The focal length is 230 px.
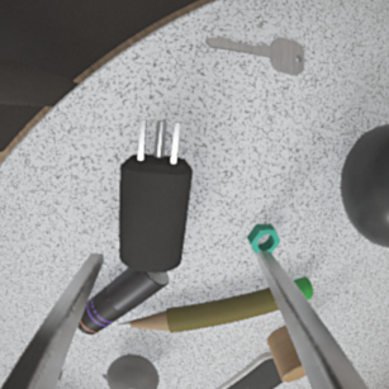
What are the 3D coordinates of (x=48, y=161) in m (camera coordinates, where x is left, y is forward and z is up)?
(0.077, 0.102, 0.017)

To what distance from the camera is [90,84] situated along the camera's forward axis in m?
0.093

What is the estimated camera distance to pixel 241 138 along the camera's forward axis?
0.358ft

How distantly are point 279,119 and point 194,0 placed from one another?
902mm

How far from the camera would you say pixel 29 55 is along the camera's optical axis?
39.2 cm

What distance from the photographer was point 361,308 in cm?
17.3

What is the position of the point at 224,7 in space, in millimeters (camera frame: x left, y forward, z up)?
(-17, 87, 94)

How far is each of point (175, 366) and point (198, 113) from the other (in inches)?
8.07

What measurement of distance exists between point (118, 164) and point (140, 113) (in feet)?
0.088

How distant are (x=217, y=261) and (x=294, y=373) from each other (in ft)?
0.364

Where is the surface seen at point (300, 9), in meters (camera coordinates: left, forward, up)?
(-0.062, 0.089, 0.103)

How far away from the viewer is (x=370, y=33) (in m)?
0.094

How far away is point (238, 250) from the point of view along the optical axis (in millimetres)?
129

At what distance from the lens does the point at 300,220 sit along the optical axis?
0.128 meters

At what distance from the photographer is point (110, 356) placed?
0.155 m

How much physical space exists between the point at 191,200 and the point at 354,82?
0.405ft

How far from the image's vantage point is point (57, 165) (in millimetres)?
103
